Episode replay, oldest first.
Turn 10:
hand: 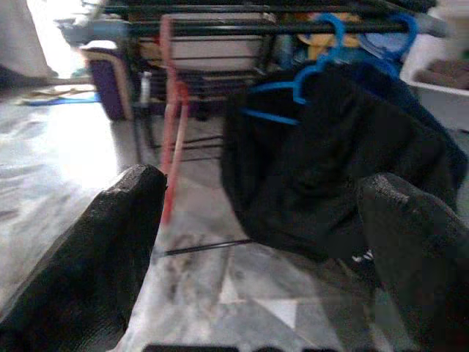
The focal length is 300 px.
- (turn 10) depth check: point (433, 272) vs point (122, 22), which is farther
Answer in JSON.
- {"result": "point (122, 22)"}
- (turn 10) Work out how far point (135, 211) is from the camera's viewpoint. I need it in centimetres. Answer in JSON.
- {"result_cm": 7.4}
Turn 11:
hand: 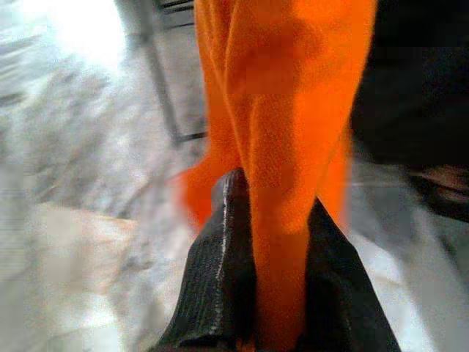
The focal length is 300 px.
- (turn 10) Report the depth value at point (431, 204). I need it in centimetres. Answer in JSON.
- {"result_cm": 7.3}
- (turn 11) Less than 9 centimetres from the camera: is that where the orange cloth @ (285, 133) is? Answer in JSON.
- {"result": true}
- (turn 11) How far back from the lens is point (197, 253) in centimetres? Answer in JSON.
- {"result_cm": 6.1}
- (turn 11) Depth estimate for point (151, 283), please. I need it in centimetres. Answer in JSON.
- {"result_cm": 77.5}
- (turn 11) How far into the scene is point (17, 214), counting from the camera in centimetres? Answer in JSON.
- {"result_cm": 89.2}
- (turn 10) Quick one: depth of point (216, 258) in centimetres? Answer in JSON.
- {"result_cm": 109.2}
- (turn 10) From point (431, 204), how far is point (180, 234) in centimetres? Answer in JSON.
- {"result_cm": 116.7}
